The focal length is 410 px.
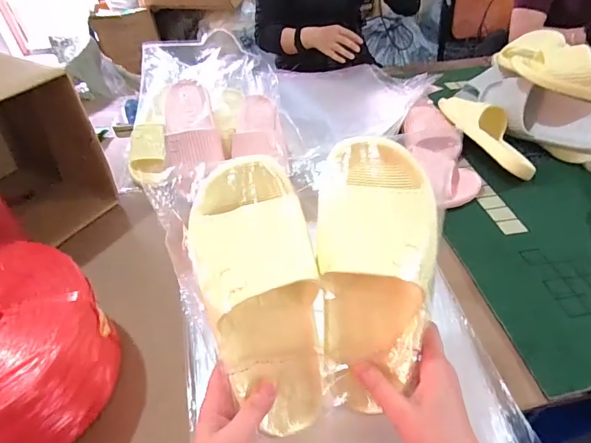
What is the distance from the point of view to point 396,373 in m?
0.37

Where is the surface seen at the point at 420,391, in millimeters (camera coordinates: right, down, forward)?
(109, 148, 352)

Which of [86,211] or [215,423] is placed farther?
[86,211]

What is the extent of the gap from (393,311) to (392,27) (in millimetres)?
2584

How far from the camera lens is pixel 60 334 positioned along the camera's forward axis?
40.3 cm

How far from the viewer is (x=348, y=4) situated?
121.9cm

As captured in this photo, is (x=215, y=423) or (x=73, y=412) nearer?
(x=215, y=423)

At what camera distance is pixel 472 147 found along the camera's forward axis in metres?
0.76

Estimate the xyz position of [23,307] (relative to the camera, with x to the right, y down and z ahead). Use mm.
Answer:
(-283, 89, 428)

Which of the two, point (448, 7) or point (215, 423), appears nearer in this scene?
point (215, 423)

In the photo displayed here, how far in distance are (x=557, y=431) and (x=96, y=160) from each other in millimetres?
1276

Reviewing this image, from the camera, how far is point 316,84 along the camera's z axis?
1.04 meters

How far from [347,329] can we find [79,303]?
0.938 ft

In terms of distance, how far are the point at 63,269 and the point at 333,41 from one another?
912mm

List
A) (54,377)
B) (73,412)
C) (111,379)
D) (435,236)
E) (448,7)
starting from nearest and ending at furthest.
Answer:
(435,236) → (54,377) → (73,412) → (111,379) → (448,7)

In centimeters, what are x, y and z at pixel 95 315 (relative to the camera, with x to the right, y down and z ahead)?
(-22.2, 10.4, 45.4)

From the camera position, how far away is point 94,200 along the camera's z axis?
0.72 meters

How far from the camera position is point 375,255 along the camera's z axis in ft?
1.08

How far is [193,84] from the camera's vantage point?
769mm

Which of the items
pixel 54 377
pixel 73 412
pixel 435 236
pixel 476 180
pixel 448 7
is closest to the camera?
pixel 435 236

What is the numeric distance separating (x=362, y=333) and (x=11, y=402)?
0.31 m

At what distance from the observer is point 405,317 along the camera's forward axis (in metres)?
0.36

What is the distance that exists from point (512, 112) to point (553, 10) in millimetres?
901
